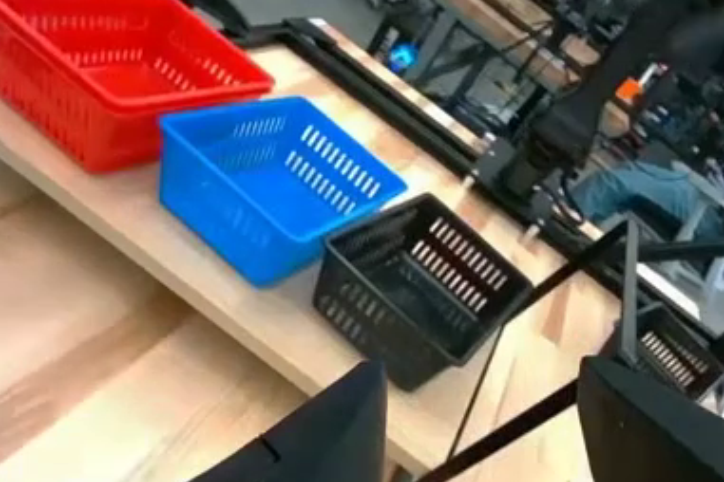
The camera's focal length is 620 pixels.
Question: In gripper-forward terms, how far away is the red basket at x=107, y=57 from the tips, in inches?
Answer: 15 inches

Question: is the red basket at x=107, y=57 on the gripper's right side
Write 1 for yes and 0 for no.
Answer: 0

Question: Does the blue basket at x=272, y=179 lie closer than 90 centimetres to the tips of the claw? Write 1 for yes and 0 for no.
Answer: 1

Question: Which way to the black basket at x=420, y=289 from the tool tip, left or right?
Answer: left

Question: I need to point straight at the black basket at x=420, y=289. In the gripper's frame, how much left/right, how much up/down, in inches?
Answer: 1 inch left and 5 inches down

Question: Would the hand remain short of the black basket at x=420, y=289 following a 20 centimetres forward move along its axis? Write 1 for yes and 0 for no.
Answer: 1

